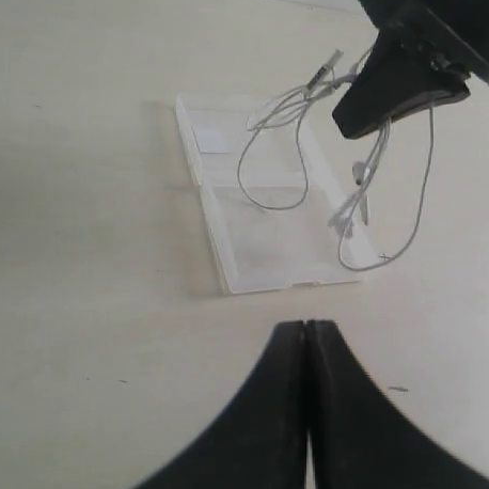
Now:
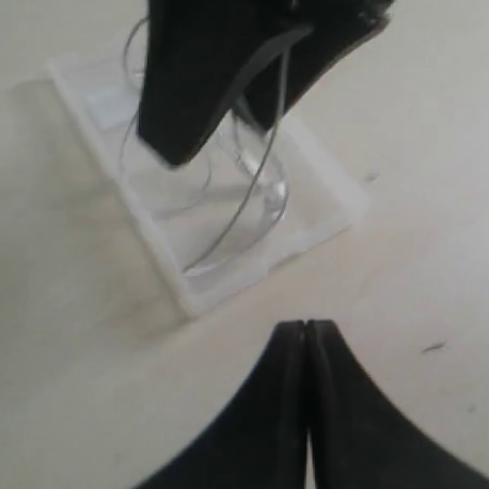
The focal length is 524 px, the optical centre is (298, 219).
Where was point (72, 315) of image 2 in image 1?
[141, 261]
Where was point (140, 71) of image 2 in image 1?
[240, 124]
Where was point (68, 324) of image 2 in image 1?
[137, 266]
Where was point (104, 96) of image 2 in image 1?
[210, 130]
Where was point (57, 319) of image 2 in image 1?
[130, 260]
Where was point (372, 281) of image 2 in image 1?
[366, 323]
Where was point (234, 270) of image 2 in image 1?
[266, 277]
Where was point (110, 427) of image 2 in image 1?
[144, 345]
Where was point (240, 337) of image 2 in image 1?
[257, 323]
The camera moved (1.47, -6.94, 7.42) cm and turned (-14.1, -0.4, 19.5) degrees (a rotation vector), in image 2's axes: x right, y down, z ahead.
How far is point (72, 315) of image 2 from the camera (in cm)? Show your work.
Same point in image 1: (141, 261)
Lens distortion: small
Corrected for the turn = (141, 261) rotated by (14.1, 0.4, -19.5) degrees = (146, 183)
Shift in y = 183 - 315 = -132 px
Pixels from centre = 183 - 219 = -36 px
Depth = (focal length × move down - pixels from centre × move ahead) / shift = (524 × (-6.94) - (-36) × 7.42) / (-132) = (-3636.56 - (-267.12)) / (-132) = -3369.44 / (-132) = 25.5 cm
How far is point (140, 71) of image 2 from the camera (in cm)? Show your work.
Same point in image 1: (240, 124)
Lens distortion: small
Corrected for the turn = (240, 124) rotated by (14.1, 0.4, -19.5) degrees = (186, 12)
Shift in y = 12 - 71 = -59 px
Pixels from centre = 12 - 219 = -207 px
Depth = (focal length × move down - pixels from centre × move ahead) / shift = (524 × (-6.94) - (-207) × 7.42) / (-59) = (-3636.56 - (-1535.94)) / (-59) = -2100.62 / (-59) = 35.6 cm
